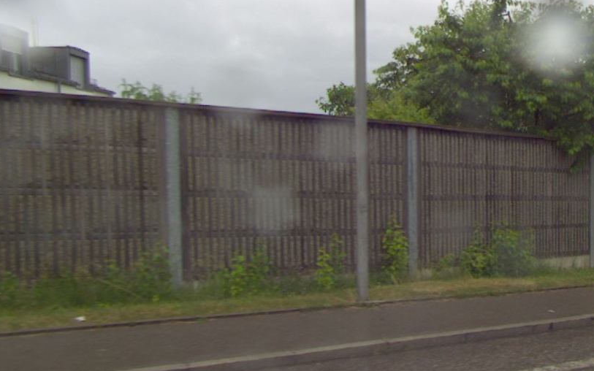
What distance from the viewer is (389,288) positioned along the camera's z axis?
9254 mm

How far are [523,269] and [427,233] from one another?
191 centimetres

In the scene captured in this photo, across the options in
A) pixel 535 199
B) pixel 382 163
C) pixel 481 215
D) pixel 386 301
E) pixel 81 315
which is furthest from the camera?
pixel 535 199

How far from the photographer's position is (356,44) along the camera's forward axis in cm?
869

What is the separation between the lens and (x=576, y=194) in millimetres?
13495

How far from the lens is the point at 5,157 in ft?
28.2

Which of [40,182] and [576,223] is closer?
[40,182]

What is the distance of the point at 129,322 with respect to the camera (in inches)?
294

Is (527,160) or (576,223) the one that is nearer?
(527,160)

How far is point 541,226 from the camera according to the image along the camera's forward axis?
1289cm

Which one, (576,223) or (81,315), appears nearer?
(81,315)

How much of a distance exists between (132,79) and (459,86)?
5795 mm

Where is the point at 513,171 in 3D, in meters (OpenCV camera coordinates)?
(3.82, -0.24, 12.34)

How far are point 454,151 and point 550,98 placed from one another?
11.3ft

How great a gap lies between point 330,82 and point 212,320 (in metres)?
28.7

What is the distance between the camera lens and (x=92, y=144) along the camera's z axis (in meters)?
8.99

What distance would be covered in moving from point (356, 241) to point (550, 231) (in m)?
5.84

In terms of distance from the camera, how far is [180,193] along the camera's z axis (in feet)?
30.8

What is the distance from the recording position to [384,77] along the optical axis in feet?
54.3

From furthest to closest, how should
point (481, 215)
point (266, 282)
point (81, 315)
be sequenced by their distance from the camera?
point (481, 215) → point (266, 282) → point (81, 315)

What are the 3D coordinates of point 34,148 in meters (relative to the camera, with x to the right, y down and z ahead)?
(-2.96, -0.40, 8.68)

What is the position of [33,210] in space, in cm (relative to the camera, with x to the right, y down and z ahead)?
(-298, 28, 870)

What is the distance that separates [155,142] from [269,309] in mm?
2573
